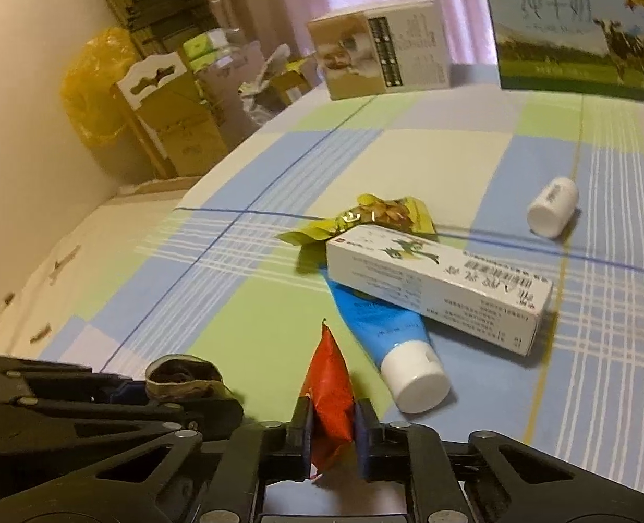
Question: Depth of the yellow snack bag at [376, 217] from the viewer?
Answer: roughly 27.6 centimetres

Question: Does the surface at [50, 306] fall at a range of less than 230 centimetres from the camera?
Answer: yep

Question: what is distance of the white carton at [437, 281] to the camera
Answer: roughly 19.0 centimetres

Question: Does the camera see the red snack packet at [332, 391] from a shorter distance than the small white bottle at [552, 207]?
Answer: yep

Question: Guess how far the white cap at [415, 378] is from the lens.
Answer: roughly 16.0 centimetres

